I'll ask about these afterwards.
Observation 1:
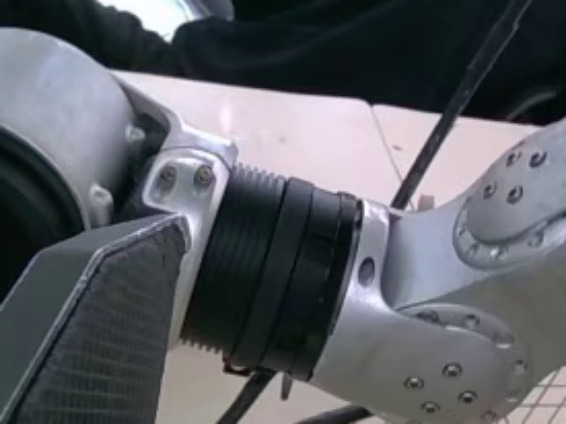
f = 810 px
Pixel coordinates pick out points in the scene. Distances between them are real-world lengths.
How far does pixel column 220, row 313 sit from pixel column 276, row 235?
About 2.7 cm.
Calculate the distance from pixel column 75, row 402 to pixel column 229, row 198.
About 15.3 cm.
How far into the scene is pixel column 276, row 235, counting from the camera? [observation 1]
About 22.3 cm.
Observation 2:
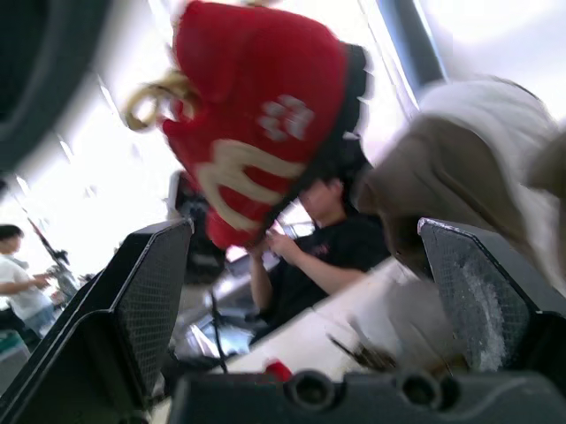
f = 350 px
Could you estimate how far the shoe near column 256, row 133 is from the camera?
About 14.2 cm.
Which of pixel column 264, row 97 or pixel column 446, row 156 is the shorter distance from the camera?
Pixel column 264, row 97.
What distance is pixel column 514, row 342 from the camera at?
About 6.4 cm.
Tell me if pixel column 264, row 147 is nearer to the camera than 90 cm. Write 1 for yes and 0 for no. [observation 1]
1
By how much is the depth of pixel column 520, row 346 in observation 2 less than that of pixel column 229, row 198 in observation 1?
16.3 cm.
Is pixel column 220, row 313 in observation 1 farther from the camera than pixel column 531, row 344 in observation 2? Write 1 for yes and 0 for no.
1
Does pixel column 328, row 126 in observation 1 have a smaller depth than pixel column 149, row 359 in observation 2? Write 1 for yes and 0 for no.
0
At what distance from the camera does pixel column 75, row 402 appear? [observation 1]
About 7.4 cm.
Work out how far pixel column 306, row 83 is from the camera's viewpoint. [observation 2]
About 12.9 cm.
